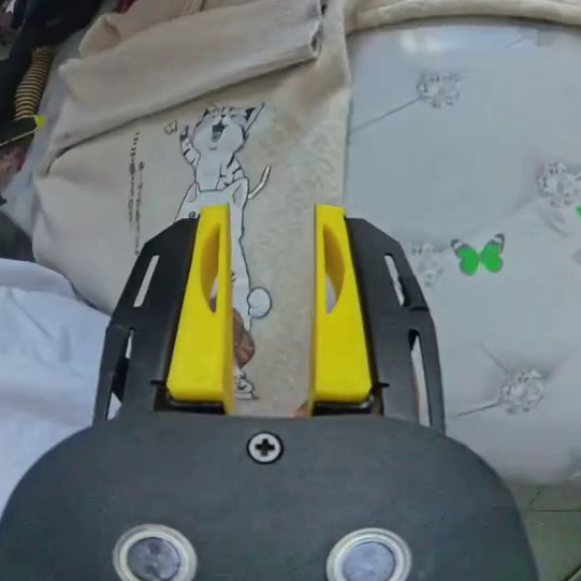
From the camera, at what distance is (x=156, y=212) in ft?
1.190

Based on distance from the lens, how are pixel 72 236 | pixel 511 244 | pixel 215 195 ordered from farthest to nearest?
pixel 72 236, pixel 215 195, pixel 511 244

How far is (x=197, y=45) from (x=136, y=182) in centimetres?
21.9

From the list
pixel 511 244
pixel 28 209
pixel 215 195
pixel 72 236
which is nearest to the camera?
pixel 511 244

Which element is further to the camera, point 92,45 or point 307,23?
point 92,45

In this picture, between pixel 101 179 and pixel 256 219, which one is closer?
pixel 256 219

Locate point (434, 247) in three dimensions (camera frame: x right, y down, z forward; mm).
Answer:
(132, -34, 261)

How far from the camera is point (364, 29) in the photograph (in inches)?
10.30

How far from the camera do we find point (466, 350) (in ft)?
0.834

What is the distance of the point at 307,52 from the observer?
9.79 inches

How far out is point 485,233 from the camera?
24.2cm

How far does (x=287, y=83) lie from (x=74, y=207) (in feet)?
1.466

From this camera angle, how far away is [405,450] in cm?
5.4

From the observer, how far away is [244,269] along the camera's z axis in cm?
31.5

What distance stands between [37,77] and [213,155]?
1.016m

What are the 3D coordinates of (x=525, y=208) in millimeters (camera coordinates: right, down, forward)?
(217, -59, 226)

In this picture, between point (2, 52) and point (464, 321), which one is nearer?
point (464, 321)

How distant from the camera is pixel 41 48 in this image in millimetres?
637

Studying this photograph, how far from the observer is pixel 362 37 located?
264 millimetres

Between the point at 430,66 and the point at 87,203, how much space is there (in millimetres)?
556

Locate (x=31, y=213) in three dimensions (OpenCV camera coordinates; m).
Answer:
(-0.718, -0.173, 0.625)

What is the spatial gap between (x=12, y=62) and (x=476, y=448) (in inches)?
59.96

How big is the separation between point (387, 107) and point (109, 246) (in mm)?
427
